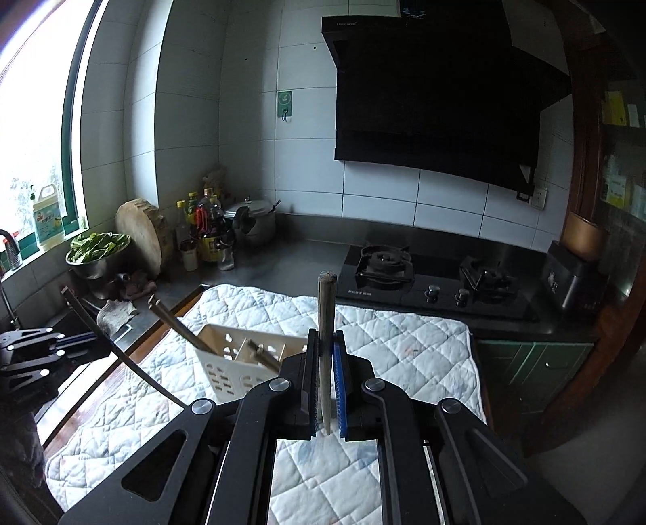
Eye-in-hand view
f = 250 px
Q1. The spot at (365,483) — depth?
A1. The depth is 25.5cm.

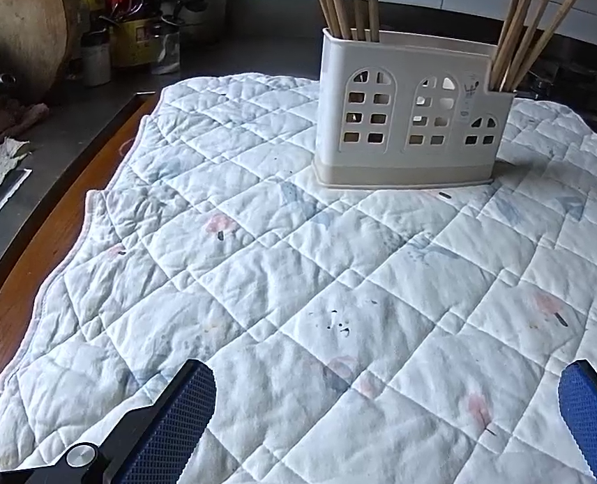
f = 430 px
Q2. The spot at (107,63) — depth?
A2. The depth is 75.6cm.

